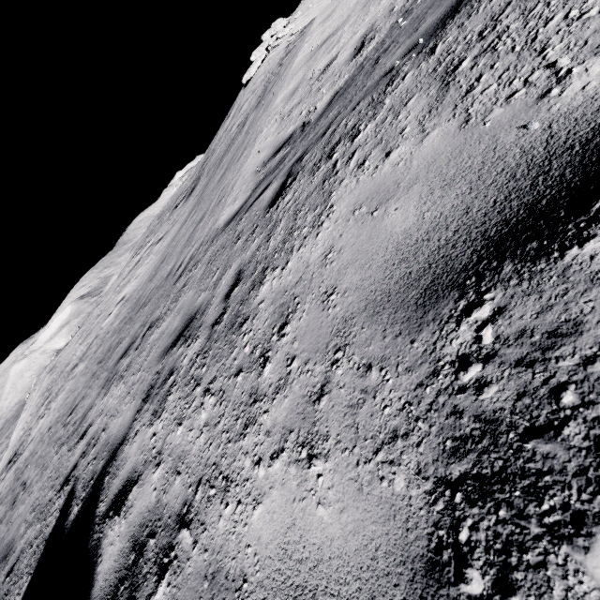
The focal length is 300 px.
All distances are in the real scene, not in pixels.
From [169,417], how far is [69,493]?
3194mm

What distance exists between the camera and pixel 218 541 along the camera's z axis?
1527 mm

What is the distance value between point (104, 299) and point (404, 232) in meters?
25.8

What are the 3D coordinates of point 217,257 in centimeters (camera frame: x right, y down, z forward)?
(-132, -68, 478)

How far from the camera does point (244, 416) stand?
74.5 inches

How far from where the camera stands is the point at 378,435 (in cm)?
112

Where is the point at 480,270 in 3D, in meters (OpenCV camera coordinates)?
(0.67, -0.11, 1.11)

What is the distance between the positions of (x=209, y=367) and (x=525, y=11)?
317 centimetres

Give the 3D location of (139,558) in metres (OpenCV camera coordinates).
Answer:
(-1.09, 1.76, 2.04)

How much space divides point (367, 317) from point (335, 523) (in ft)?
2.75

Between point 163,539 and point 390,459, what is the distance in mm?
1793

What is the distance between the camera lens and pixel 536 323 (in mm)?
891

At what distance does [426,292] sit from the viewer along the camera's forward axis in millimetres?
1254

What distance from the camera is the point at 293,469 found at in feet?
4.48

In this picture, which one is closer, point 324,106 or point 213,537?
point 213,537

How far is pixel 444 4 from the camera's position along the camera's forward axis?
288cm

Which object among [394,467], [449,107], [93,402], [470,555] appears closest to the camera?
[470,555]

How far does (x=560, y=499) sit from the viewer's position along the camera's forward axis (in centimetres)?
69

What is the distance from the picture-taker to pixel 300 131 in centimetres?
566

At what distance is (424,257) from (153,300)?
8652mm

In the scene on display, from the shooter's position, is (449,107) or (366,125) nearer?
(449,107)

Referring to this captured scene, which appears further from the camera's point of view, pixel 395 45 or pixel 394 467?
pixel 395 45

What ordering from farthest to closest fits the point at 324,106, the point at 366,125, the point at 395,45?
the point at 324,106 > the point at 395,45 > the point at 366,125
